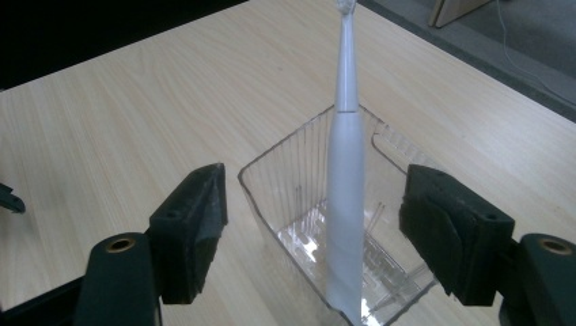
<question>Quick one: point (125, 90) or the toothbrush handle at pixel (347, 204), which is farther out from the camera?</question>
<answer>point (125, 90)</answer>
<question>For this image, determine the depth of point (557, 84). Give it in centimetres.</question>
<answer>137.3</answer>
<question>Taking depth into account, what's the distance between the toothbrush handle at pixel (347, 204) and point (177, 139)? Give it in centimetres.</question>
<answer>22.7</answer>
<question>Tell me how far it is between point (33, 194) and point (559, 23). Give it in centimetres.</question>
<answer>237.6</answer>
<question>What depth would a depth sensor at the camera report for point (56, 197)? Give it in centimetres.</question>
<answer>29.0</answer>
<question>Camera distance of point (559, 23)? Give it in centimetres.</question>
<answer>164.9</answer>
